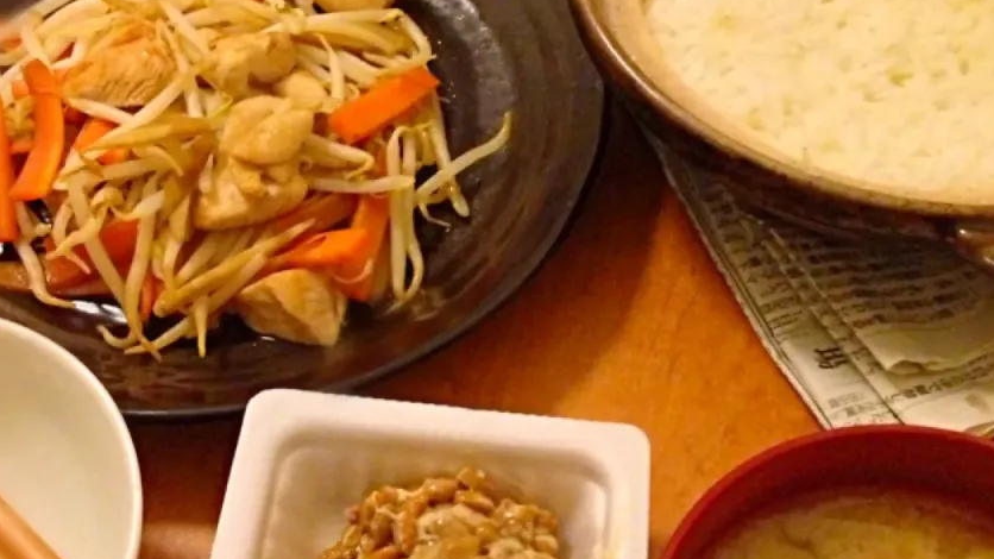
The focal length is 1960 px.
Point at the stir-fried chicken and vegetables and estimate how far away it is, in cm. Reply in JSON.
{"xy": [211, 144], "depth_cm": 58.5}
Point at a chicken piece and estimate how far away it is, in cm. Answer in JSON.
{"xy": [294, 308], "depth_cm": 55.0}
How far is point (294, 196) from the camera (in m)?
0.578
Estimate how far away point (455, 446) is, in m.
0.504
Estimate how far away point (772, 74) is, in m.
0.574
